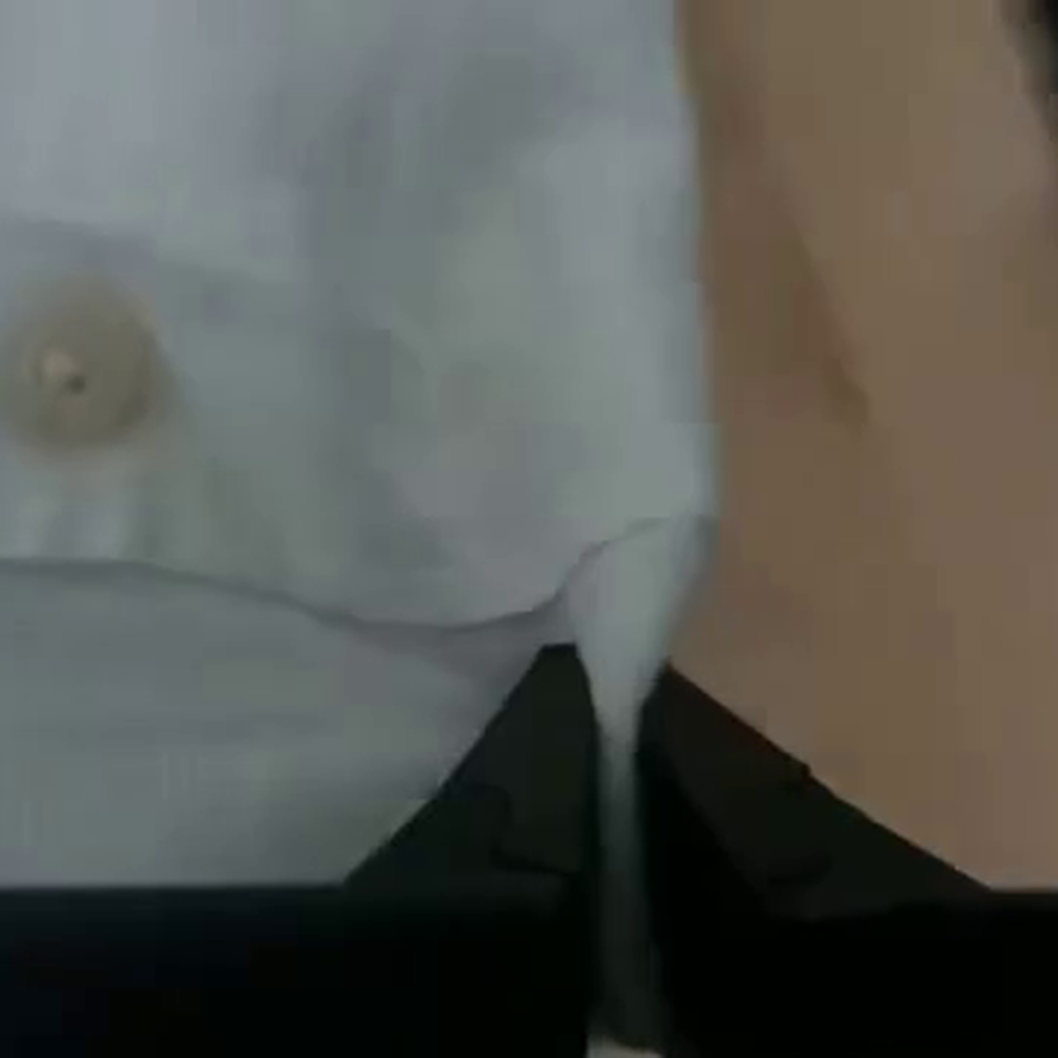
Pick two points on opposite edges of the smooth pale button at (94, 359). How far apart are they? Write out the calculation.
Real size ≈ 2.4 cm
Edges: (30, 437), (139, 306)
Size in pixels = √((139 - 30)² + (437 - 306)²) = 170 px
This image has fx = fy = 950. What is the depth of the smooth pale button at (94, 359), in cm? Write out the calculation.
Distance = focal length · real size / size in pixels = 950 · 2.4 / 170 = 13.4 cm
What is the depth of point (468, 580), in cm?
13.5
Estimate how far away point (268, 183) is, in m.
0.14
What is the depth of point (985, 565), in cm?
15.6
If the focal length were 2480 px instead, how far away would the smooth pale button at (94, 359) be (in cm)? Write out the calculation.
Distance = focal length · real size / size in pixels = 2480 · 2.4 / 170 = 35.0 cm
